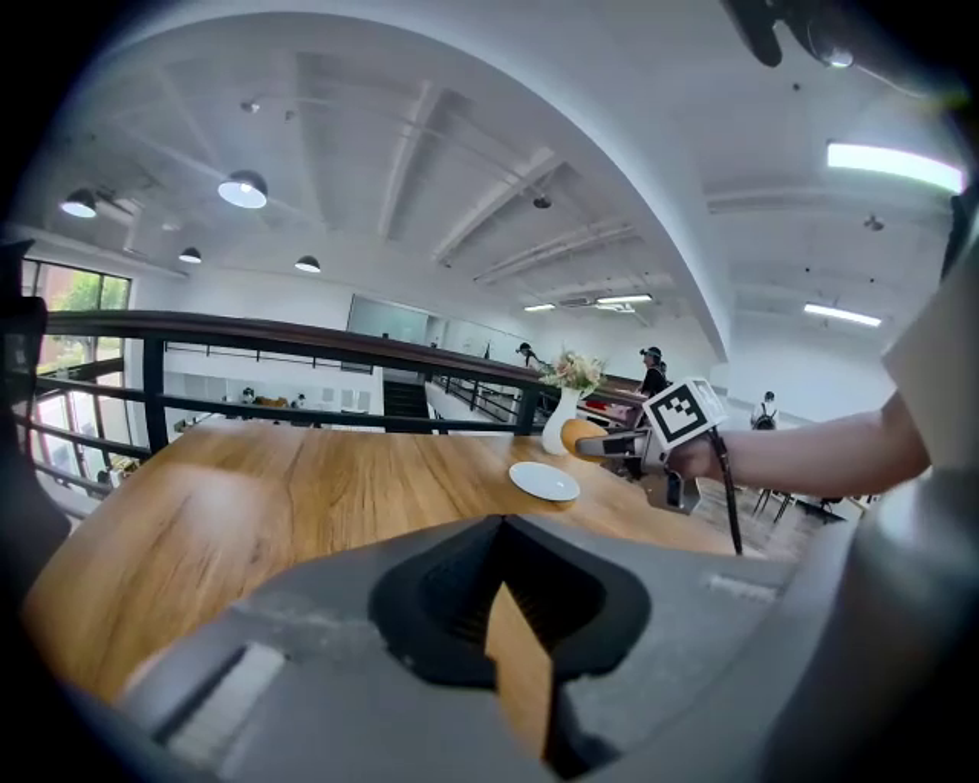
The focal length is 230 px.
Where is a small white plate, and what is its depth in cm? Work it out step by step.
Position in the image: (539, 479)
Opposite edges: (509, 469), (579, 493)
Size in the image = sqrt((579 - 509)^2 + (493 - 469)^2) = 74 px
Physical size ≈ 15.6 cm
Distance = focal length * physical size / size in the image = 230 * 15.6 / 74 = 48.5 cm
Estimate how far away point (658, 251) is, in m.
1.391
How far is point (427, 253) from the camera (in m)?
5.108
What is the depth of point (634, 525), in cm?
35.6
